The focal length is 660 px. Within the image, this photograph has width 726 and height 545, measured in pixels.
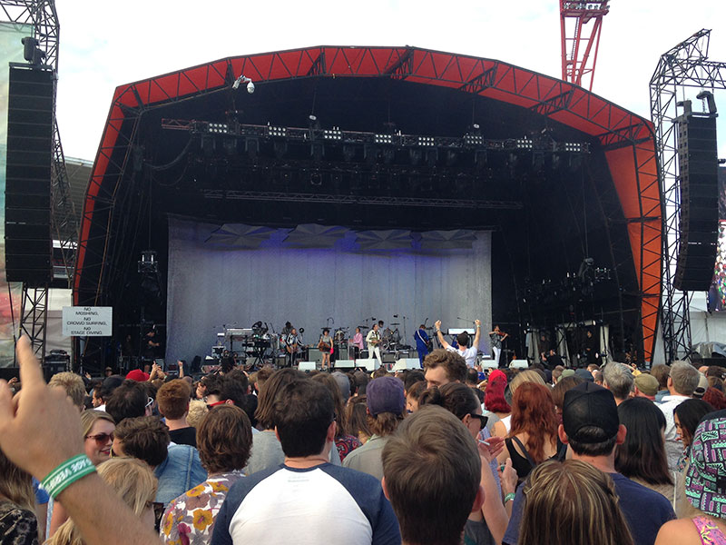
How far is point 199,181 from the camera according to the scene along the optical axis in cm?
1866

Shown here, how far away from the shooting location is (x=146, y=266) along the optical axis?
17406 mm

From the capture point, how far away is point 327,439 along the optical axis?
221cm

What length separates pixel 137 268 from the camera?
18000 millimetres

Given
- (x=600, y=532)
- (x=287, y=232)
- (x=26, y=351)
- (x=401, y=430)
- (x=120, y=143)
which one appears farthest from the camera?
(x=287, y=232)

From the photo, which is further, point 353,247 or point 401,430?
point 353,247

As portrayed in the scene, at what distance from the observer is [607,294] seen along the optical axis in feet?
58.5

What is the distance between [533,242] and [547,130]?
5196 millimetres

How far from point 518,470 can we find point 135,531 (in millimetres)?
2445

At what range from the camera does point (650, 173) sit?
54.4 feet

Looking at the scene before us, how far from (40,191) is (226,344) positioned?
31.1 ft

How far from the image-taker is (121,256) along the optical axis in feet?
55.2

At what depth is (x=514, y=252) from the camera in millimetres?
22312

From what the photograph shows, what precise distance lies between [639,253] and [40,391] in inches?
702

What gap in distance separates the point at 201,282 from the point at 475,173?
9.47 m

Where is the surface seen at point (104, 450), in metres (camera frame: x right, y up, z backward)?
(-1.33, -0.92, -3.37)

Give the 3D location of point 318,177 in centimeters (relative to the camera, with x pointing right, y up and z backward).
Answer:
(-131, 276, -1909)

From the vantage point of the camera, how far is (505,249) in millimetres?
22578

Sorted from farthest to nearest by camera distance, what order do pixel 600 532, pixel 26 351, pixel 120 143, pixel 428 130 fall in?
1. pixel 428 130
2. pixel 120 143
3. pixel 600 532
4. pixel 26 351

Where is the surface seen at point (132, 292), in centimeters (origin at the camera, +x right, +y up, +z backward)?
(-635, -54, -1802)

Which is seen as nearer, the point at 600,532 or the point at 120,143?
the point at 600,532

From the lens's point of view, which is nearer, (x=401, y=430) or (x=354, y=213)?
(x=401, y=430)

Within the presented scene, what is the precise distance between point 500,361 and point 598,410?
19.7 meters
